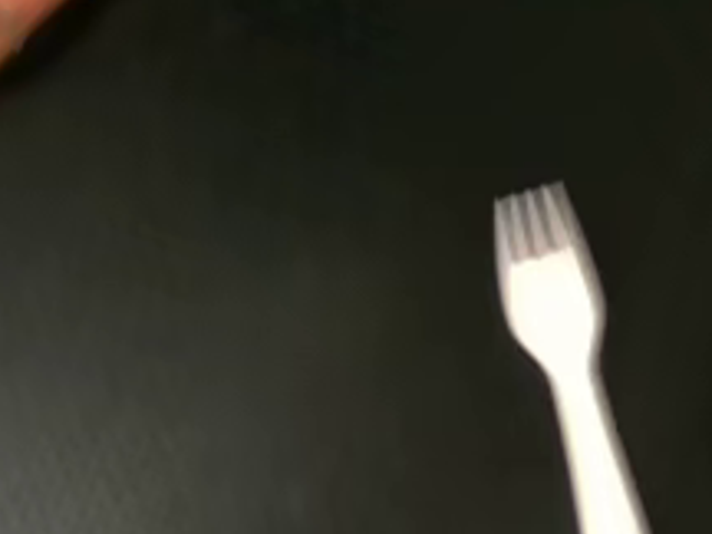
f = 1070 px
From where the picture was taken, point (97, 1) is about 39.6 cm away.
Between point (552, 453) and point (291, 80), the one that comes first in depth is point (552, 453).
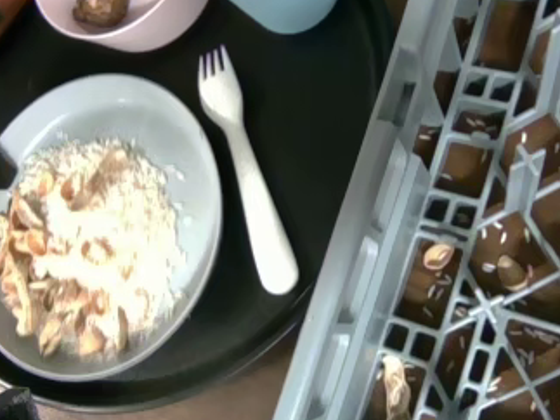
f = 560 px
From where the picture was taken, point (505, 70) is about 29.1 cm away.
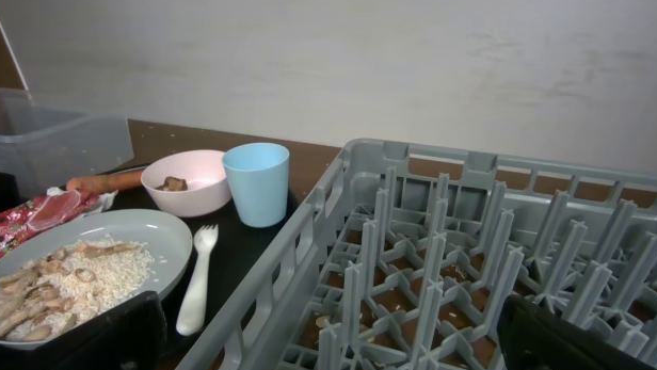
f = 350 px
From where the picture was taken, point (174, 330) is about 28.9 cm away.
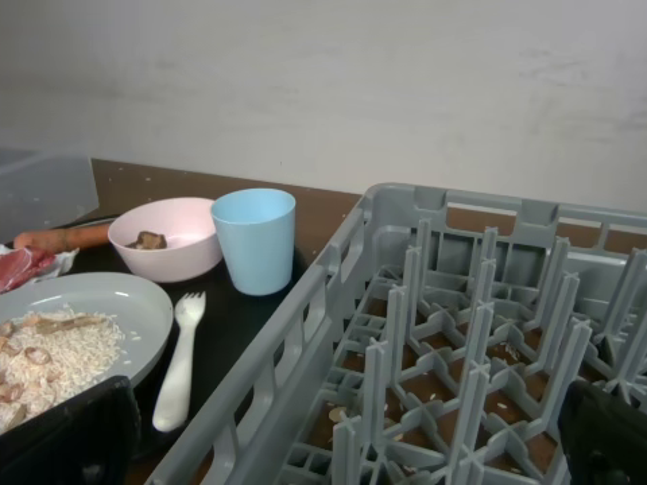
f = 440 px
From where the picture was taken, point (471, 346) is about 33.1 cm away.
